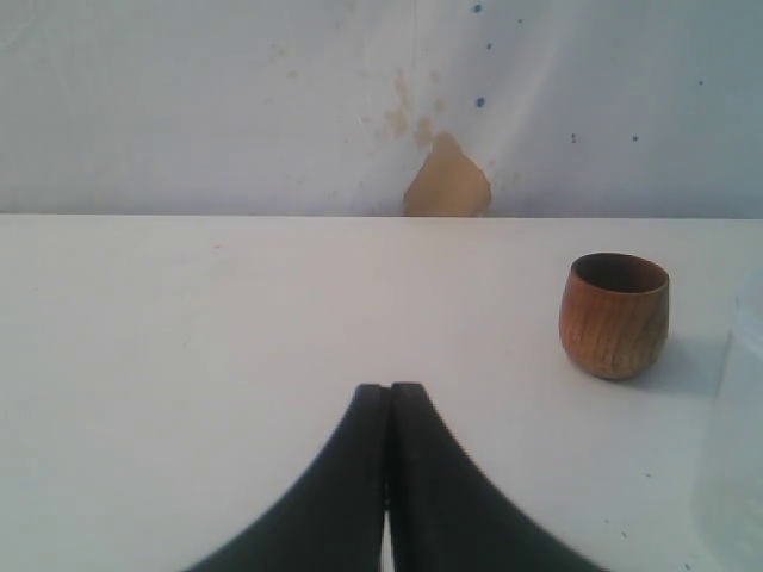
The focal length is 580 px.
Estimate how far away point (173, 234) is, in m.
0.622
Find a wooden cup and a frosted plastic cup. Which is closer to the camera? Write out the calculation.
Wooden cup: pixel (614, 315), depth ≈ 34.9 cm
Frosted plastic cup: pixel (733, 466), depth ≈ 24.6 cm
Depths: 24.6 < 34.9
Closer: frosted plastic cup
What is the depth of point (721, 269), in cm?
52.0
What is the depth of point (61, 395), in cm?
38.4
